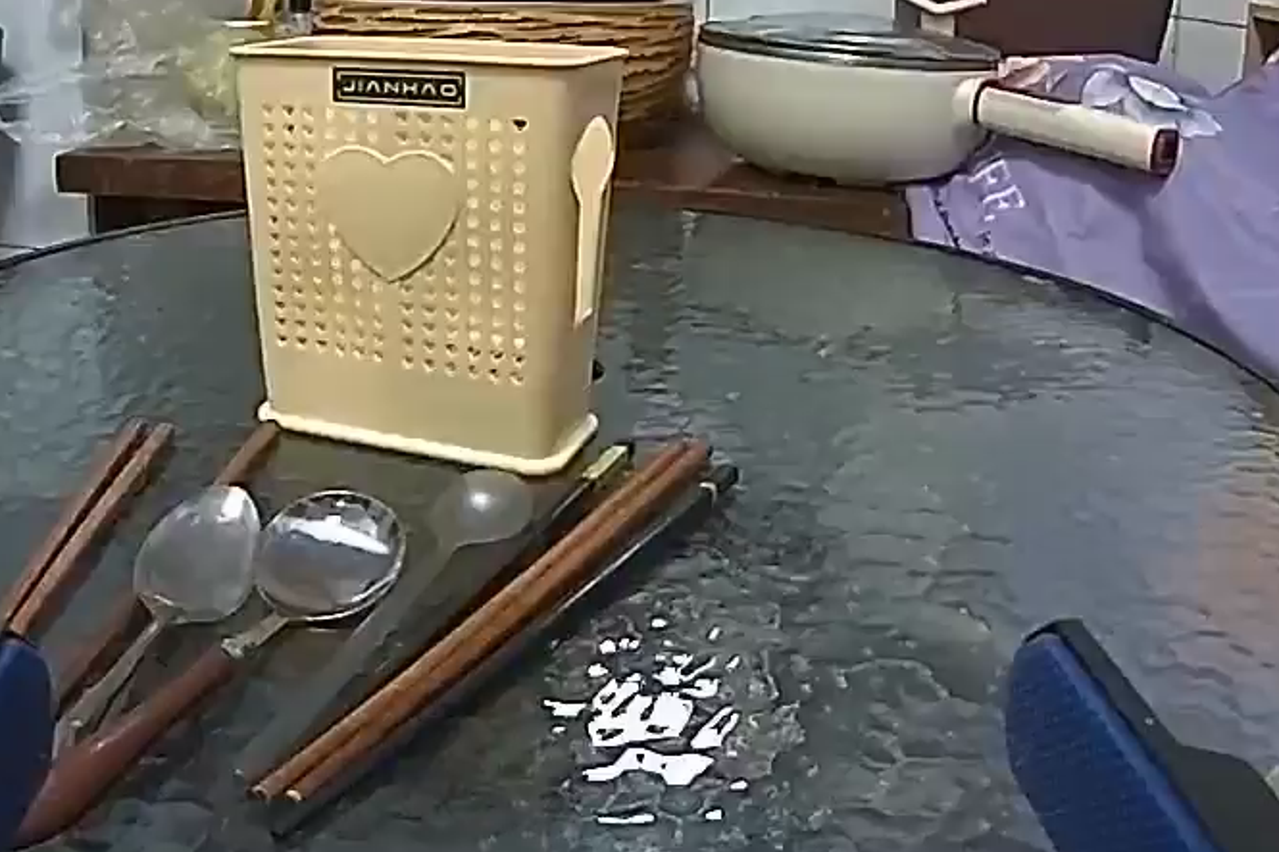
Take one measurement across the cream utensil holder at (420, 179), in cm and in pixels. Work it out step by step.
Real size ≈ 16.2 cm
Edge pixels: (399, 449), (430, 36)
Apparent size = sqrt((430 - 399)^2 + (449 - 36)^2) = 414 px
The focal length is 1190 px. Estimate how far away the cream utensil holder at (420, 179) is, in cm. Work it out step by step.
Depth = focal length * real size / apparent size = 1190 * 16.2 / 414 = 46.6 cm
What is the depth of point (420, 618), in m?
0.345
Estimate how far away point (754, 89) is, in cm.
99.7
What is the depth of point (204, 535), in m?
0.356
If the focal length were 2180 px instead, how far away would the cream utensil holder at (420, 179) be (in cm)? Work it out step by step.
Depth = focal length * real size / apparent size = 2180 * 16.2 / 414 = 85.3 cm
